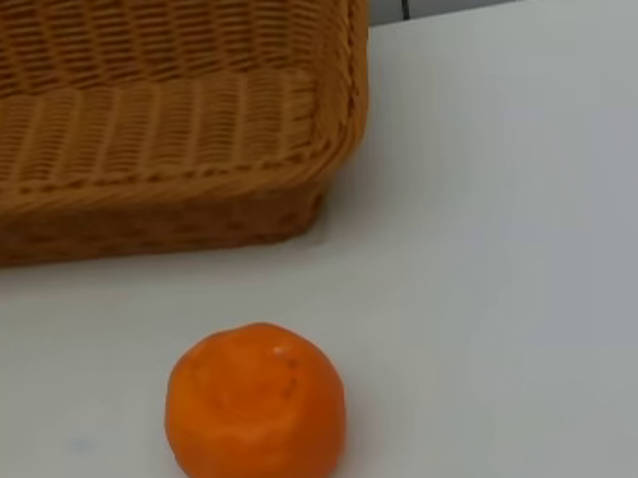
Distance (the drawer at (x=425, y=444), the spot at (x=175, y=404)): No drawer in view
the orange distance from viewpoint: 41.2cm
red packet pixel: Red packet not found
